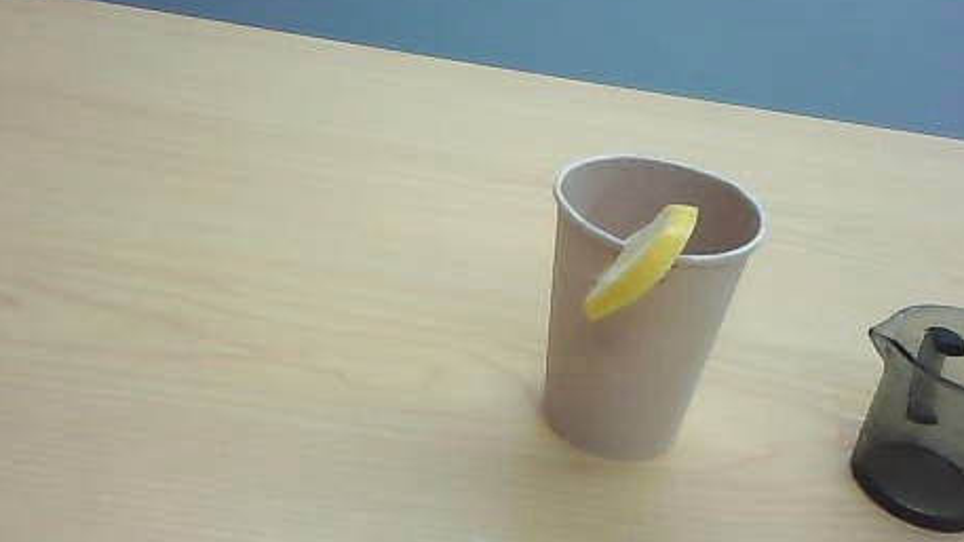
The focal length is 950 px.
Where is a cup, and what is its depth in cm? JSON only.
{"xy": [621, 374], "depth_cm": 32.7}
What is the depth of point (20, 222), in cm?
43.7
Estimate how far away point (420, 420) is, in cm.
35.4
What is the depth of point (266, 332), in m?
0.39
